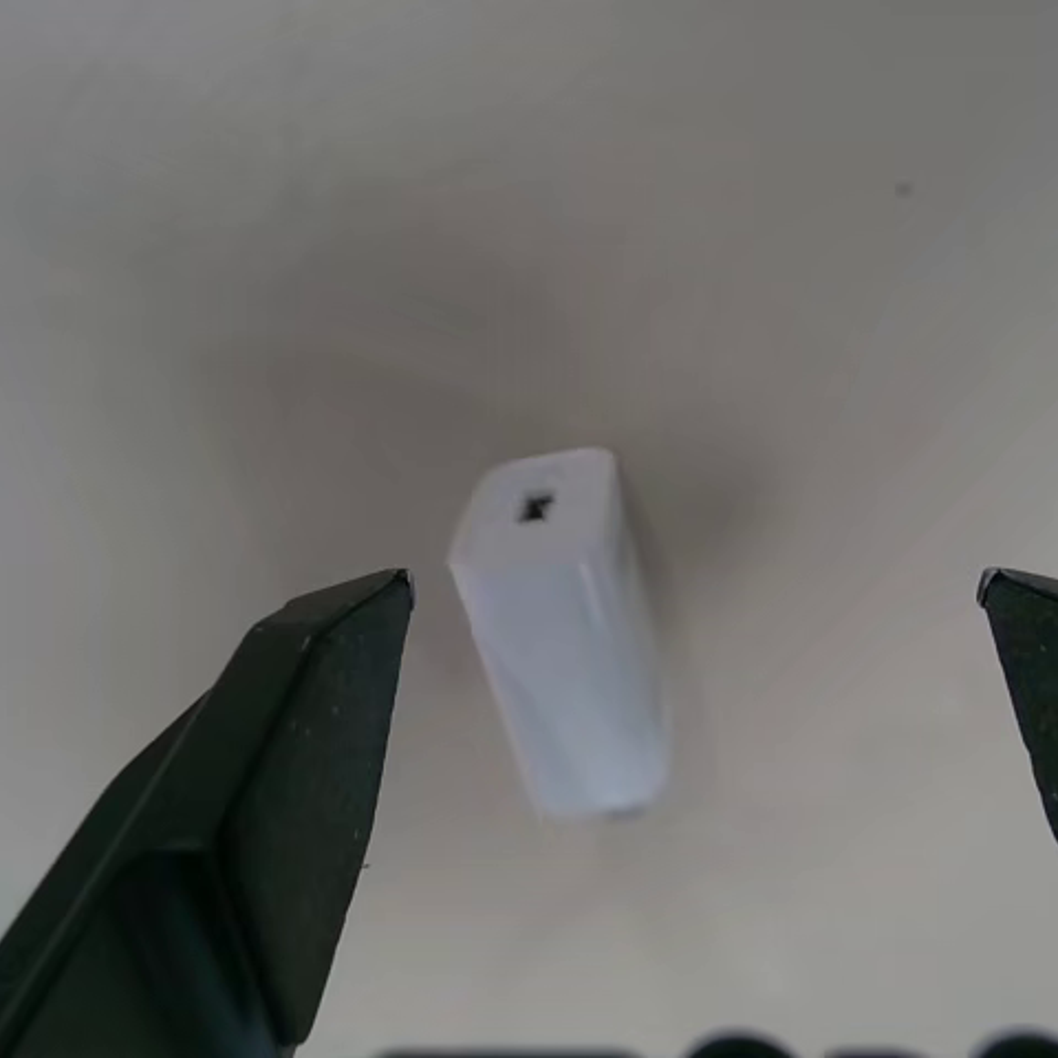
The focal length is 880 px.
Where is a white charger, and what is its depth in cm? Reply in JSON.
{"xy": [560, 660], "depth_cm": 11.1}
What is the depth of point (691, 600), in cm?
14.6
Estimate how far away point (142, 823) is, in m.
0.060
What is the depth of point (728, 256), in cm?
12.1
